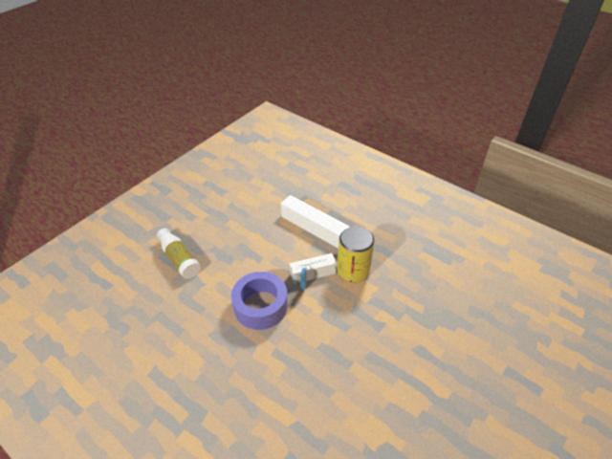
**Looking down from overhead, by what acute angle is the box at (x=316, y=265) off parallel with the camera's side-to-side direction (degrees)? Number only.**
17

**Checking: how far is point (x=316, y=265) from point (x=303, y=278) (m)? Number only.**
0.048

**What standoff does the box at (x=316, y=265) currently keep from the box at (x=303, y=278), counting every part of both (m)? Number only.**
0.006

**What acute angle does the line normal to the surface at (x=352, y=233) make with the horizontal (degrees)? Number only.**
90

